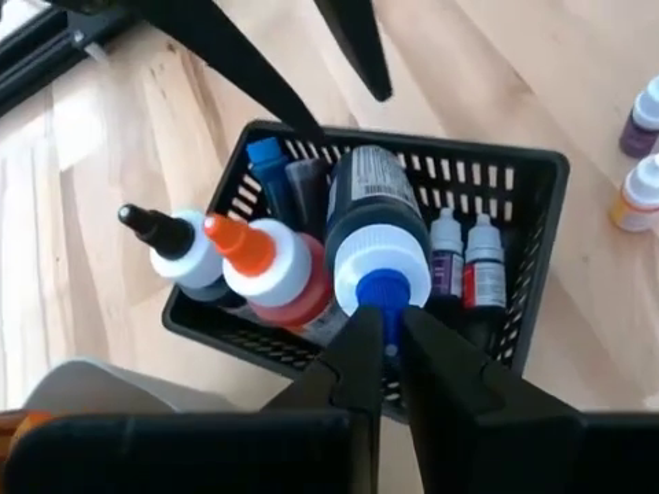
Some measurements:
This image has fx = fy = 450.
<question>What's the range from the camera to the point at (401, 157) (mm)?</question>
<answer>Around 196 millimetres.</answer>
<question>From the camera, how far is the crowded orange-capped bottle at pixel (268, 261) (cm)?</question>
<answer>Roughly 14.0 centimetres from the viewpoint.</answer>
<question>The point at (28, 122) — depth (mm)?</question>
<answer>That's 421 millimetres.</answer>
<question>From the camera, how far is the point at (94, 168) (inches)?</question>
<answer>Roughly 14.2 inches from the viewpoint.</answer>
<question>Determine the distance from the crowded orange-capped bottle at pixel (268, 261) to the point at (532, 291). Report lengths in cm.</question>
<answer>They're about 9.1 centimetres apart.</answer>
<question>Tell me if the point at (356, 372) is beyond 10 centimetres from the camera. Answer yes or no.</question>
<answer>No.</answer>
